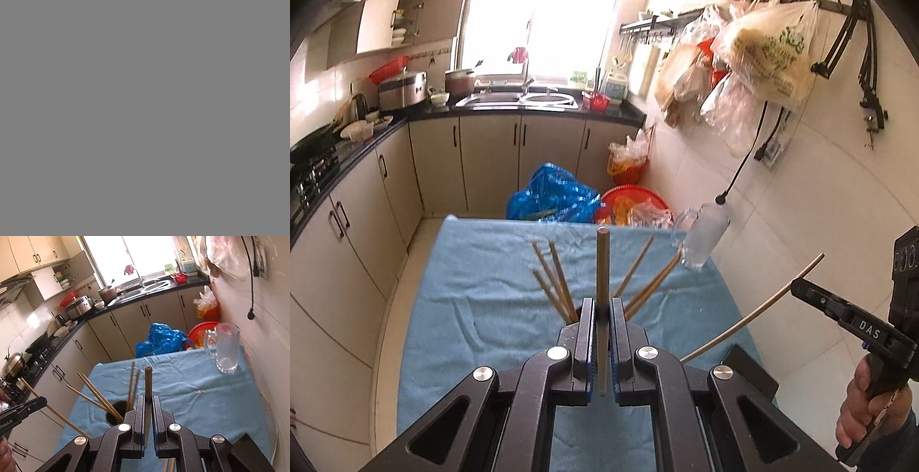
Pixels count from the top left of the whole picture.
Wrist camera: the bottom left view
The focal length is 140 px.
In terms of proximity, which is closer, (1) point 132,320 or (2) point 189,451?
(2) point 189,451

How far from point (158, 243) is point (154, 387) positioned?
183.4 cm

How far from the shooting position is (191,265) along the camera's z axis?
1.356m

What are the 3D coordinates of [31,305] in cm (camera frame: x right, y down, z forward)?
(-142.7, -64.6, 126.9)

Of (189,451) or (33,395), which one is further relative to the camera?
(33,395)

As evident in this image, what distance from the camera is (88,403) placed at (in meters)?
0.534

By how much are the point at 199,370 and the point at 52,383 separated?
45.26 inches

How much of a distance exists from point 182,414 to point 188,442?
1.134 ft

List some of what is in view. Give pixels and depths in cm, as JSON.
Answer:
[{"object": "blue cloth", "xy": [194, 388], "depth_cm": 42.5}, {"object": "dark holder cup", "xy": [120, 406], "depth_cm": 36.3}]

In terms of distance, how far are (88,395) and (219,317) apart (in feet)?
3.926

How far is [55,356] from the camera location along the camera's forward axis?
1.098m

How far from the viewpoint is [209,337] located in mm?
429

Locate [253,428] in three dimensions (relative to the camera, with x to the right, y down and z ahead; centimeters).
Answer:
(28.7, 19.2, 24.6)

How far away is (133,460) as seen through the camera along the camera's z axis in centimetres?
30.2

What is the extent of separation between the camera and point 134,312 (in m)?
1.461

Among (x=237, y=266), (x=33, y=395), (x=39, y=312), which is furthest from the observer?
(x=39, y=312)

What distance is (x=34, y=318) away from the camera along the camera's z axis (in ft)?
4.397

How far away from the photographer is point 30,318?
1284mm
